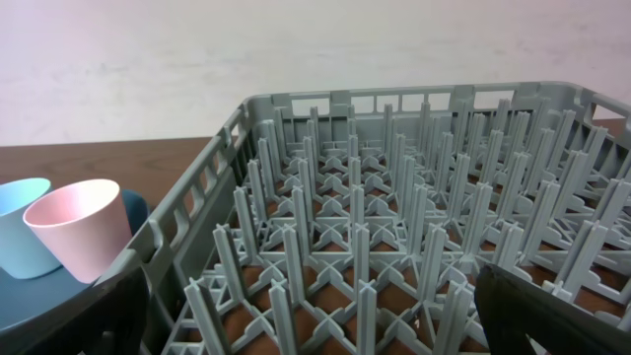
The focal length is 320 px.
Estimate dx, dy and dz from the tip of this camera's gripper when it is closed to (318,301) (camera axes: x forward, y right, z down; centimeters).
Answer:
(18.6, 0.6, 7.5)

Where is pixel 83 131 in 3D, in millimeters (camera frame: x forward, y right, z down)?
(645, -466, -90)

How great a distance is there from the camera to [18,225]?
0.944ft

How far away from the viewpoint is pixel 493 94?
0.519 metres

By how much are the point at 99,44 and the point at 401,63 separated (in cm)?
53.1

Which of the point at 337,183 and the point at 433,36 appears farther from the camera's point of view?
the point at 433,36

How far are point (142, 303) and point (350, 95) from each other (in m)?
0.447

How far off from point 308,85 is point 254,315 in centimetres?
41.6

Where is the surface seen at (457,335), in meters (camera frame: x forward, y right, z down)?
(0.217, 0.099, 0.109)

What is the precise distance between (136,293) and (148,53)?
23.22 inches

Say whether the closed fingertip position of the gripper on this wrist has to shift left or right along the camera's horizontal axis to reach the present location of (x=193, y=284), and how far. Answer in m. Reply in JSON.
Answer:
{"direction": "left", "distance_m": 0.078}

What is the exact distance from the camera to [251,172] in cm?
35.3

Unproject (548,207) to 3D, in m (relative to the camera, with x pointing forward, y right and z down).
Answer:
(0.276, 0.206, 0.027)

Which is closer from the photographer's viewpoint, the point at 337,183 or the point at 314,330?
the point at 314,330

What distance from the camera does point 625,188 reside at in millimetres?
263

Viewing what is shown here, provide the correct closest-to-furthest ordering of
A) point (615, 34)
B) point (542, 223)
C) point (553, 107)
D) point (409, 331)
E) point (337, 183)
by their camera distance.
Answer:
point (409, 331) → point (542, 223) → point (337, 183) → point (553, 107) → point (615, 34)

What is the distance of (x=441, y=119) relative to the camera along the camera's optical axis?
0.477 metres

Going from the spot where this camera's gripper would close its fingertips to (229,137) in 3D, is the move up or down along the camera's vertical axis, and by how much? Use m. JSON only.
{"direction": "up", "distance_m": 0.083}

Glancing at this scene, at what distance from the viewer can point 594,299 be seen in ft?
0.870

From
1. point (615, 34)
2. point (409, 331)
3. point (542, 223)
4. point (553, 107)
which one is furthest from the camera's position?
point (615, 34)

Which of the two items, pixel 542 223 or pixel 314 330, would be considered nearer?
pixel 314 330

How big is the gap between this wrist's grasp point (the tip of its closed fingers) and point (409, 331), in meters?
0.172

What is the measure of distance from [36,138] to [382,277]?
0.756 metres

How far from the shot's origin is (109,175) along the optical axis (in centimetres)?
51.9

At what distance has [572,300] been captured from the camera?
0.256 metres

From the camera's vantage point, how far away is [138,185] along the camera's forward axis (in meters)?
0.484

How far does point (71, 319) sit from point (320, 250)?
278mm
